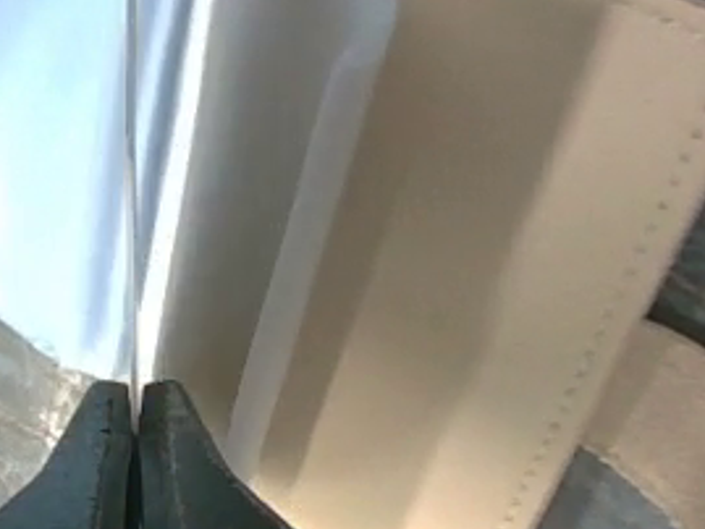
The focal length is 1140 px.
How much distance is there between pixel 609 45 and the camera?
135 millimetres

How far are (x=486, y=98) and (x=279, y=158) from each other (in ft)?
0.109

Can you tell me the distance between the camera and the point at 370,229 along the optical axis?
6.31 inches

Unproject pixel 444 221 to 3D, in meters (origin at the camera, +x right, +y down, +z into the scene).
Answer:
(0.011, -0.006, 0.154)

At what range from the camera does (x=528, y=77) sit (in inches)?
5.56

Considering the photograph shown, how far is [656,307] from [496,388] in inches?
0.93

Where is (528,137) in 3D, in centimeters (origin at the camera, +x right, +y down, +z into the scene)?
(2.1, -1.5, 14.4)

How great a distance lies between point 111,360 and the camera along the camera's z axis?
0.655 feet

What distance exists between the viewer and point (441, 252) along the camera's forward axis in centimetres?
15.6

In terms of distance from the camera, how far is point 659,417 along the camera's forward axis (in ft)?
0.494

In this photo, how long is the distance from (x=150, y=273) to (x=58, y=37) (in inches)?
1.61

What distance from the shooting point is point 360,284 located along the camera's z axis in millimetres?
164

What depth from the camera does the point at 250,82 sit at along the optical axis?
0.162m

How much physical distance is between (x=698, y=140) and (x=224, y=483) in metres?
0.067

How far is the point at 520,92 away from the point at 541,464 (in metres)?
0.051

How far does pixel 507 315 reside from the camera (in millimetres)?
154

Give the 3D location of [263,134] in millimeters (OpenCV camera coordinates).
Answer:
(-13, -19, 164)

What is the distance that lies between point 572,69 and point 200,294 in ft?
0.234
